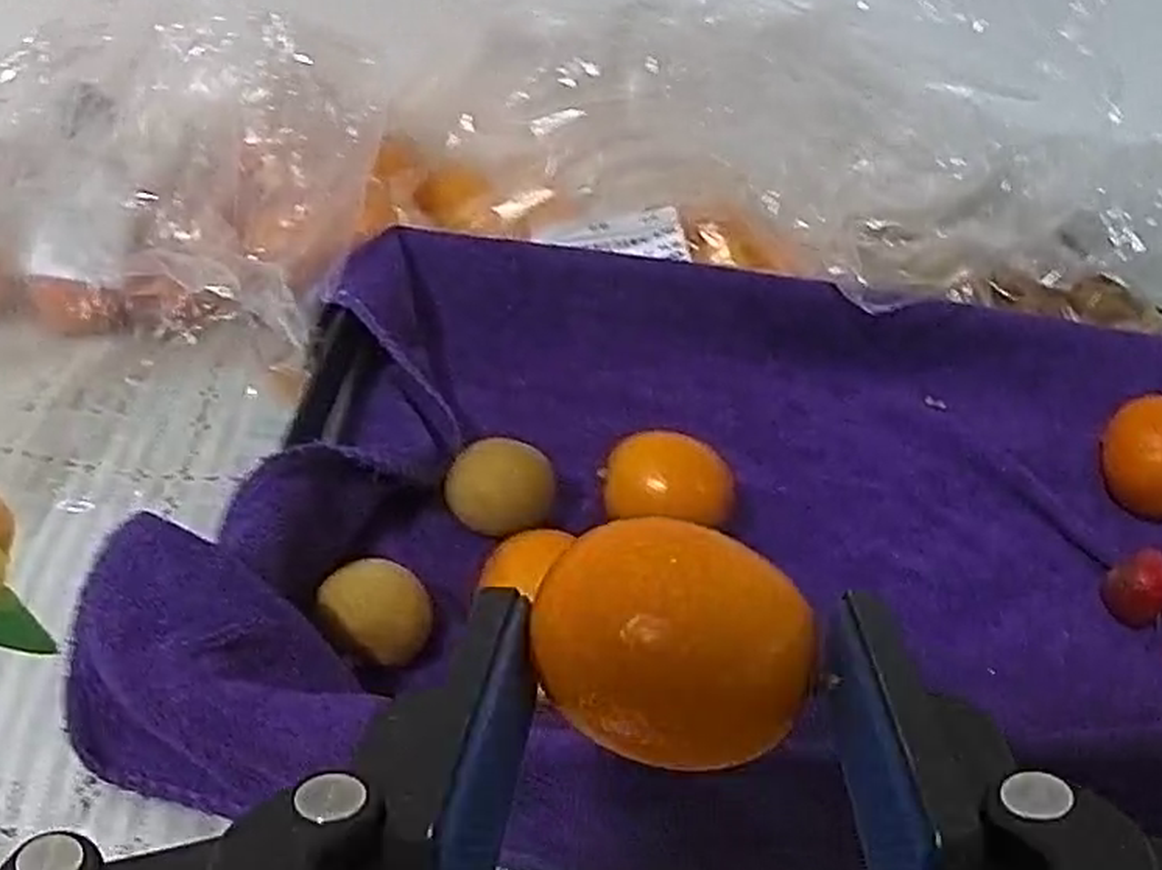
Swinging the camera to the right, is the purple towel at (x=852, y=414) lost from view earlier or later than the middle of the current shot? Format: JSON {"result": "later"}
Is the list [the orange at (x=676, y=640), the small red fruit at (x=1140, y=585)] already sorted by image x from smallest to largest, with x growing rightward? Format: JSON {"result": "yes"}
To guide a person at the camera from the small red fruit at (x=1140, y=585) to the orange at (x=676, y=640), do I say go right or left? Format: JSON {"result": "left"}
Which side of the image centre is crowded by the purple towel at (x=852, y=414), left or right? Format: JSON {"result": "right"}
If an ultrasonic sensor beside the lens pinged both, which echo would return last: the orange at (x=676, y=640) or the small red fruit at (x=1140, y=585)? Format: JSON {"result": "the small red fruit"}
